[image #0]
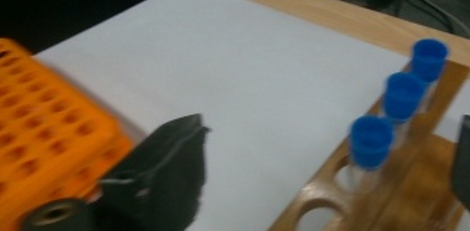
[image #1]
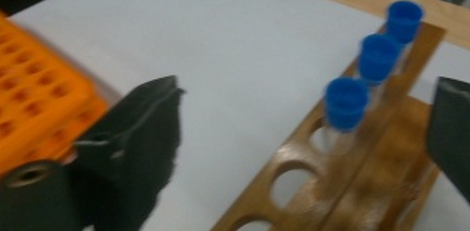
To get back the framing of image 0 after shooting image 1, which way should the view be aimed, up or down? up
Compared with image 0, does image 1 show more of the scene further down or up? down
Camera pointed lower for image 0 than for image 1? no
